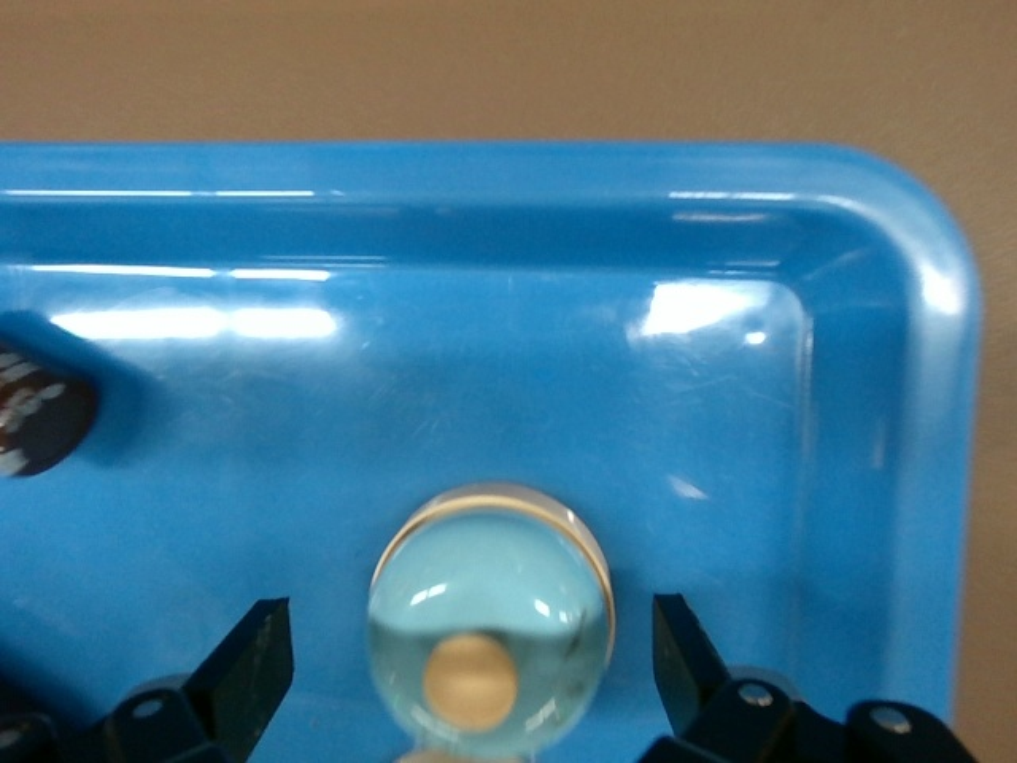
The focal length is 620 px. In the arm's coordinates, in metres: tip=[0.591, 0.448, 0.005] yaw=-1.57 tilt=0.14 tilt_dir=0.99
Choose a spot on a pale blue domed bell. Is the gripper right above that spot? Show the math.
Pale blue domed bell: pixel (491, 620)
Where the gripper would land: (471, 607)
Gap right in the image ≈ 0.010 m
Gap up in the image ≈ 0.011 m, after correcting for the viewing angle (in raw pixels, the point is below the landing spot)
Image right, in the arm's axes = (cos(yaw), sin(yaw)) = (cos(-1.57), sin(-1.57)) = (0.001, -1.000)
Image up, in the arm's axes = (-sin(yaw), cos(yaw)) = (1.000, 0.001)
Move = gap right × image right + gap up × image up = 0.010 × (0.001, -1.000) + 0.011 × (1.000, 0.001) = (0.011, -0.010) m
Goal = tip + move = (0.591, 0.448) + (0.011, -0.010) = (0.602, 0.438) m
Length of the move = √(0.011² + (-0.010)²) = 0.015 m
Lined up (within 0.02 m)? 0.015 < 0.02, so yes
